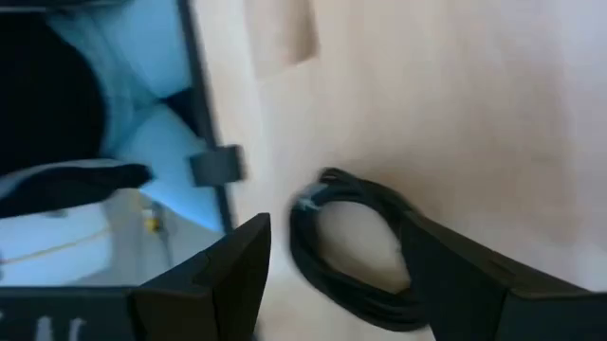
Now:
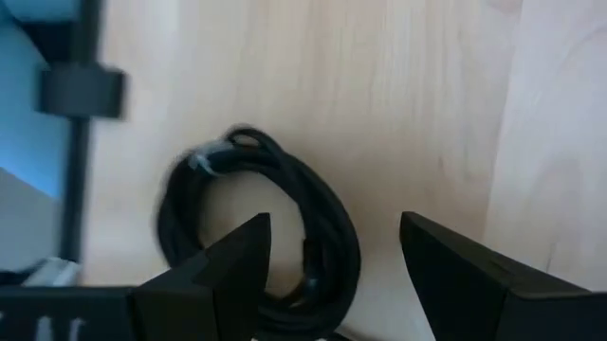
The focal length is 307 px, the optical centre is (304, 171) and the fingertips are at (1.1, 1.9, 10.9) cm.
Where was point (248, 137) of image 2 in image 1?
[331, 176]
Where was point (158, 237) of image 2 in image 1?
[296, 264]
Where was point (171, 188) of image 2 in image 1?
[292, 226]
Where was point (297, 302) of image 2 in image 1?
[407, 299]
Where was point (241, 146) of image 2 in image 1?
[331, 181]
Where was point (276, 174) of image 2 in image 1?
[363, 199]
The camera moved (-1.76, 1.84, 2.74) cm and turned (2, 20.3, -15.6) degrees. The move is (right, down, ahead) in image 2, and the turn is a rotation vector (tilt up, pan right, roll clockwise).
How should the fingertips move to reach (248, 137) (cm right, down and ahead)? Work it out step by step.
Match in image 1: (331, 176)
Lens distortion: small
Without the rotation = (331, 176) rotated by (-2, -20.3, 15.6) degrees = (218, 179)
Parallax in y = 179 - 137 = 42 px
Pixels from centre = 179 - 171 = 8 px
Depth = (focal length * move down - pixels from centre * move ahead) / parallax = (307 * 1.84 - 8 * 2.74) / 42 = (564.88 - 21.92) / 42 = 542.96 / 42 = 12.9 cm
Right of the camera = (x - centre x) * depth / focal length = (248 - 304) * 12.9 / 307 = -2.4 cm
Down from the camera = (y - centre y) * depth / focal length = (137 - 171) * 12.9 / 307 = -1.4 cm
Offset = (right, down, depth) - fingertips = (-2.4, -1.4, 12.9) - (1.1, 1.9, 10.9) = (-3.5, -3.3, 2.0) cm
Between the fingers? no
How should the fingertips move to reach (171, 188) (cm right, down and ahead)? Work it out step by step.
Match in image 1: (292, 226)
Lens distortion: small
Without the rotation = (292, 226) rotated by (-2, -20.3, 15.6) degrees = (159, 221)
Parallax in y = 221 - 188 = 33 px
Pixels from centre = 221 - 171 = 50 px
Depth = (focal length * move down - pixels from centre * move ahead) / parallax = (307 * 1.84 - 50 * 2.74) / 33 = (564.88 - 137) / 33 = 427.88 / 33 = 13.0 cm
Right of the camera = (x - centre x) * depth / focal length = (171 - 304) * 13.0 / 307 = -5.6 cm
Down from the camera = (y - centre y) * depth / focal length = (188 - 171) * 13.0 / 307 = 0.7 cm
Offset = (right, down, depth) - fingertips = (-5.6, 0.7, 13.0) - (1.1, 1.9, 10.9) = (-6.7, -1.2, 2.1) cm
Between the fingers? no
